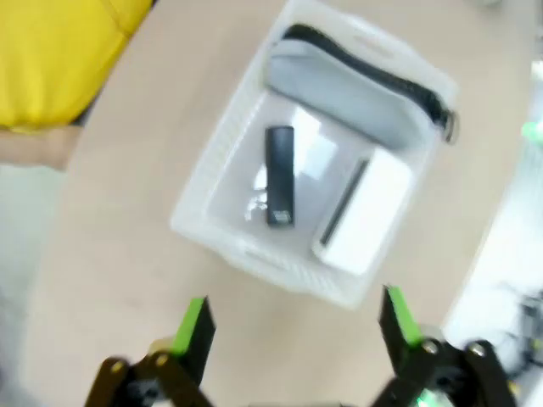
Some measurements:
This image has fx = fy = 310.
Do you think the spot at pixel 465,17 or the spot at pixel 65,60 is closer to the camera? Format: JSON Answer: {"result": "spot at pixel 65,60"}
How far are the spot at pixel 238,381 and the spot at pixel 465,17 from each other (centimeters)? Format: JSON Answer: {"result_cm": 68.2}
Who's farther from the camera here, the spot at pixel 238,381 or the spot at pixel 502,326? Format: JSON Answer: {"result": "spot at pixel 502,326"}
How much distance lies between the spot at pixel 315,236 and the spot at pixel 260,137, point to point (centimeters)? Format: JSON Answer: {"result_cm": 14.0}
